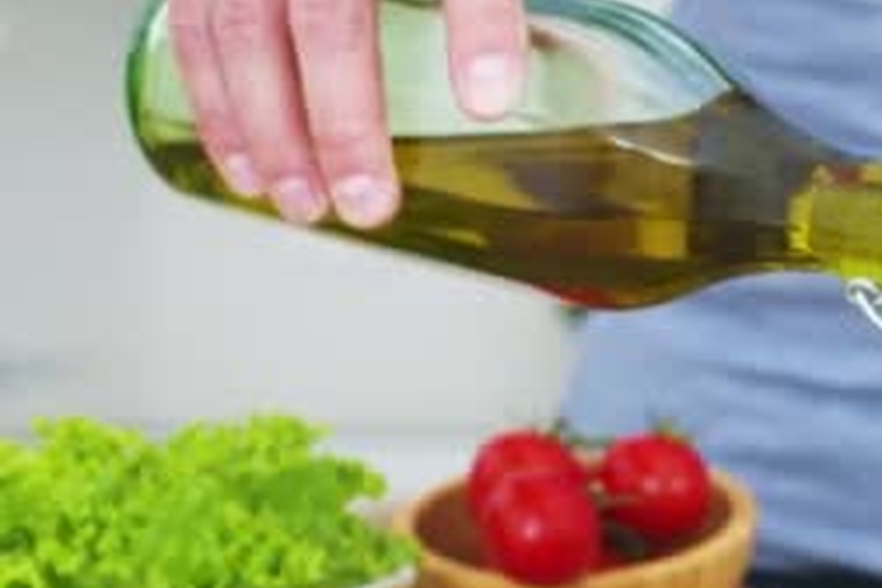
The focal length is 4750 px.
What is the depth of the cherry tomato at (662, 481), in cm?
156.3
